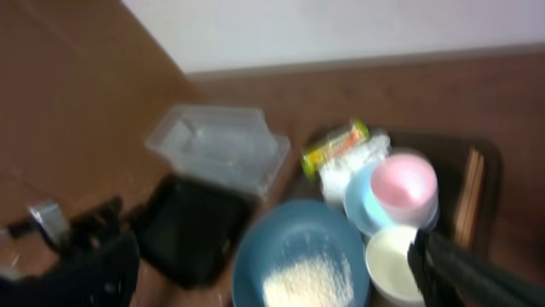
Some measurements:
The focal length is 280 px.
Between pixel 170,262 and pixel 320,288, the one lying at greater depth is pixel 170,262.
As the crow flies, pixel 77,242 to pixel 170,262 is 19.7 centimetres.
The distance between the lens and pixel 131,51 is 93.2 centimetres.
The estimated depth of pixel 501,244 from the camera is 32.6 centimetres.
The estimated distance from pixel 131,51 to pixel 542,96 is 105.0 centimetres.
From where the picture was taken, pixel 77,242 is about 39.8 centimetres away.
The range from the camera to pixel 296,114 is 63.3 centimetres.
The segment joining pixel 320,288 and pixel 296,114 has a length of 37.1 centimetres.
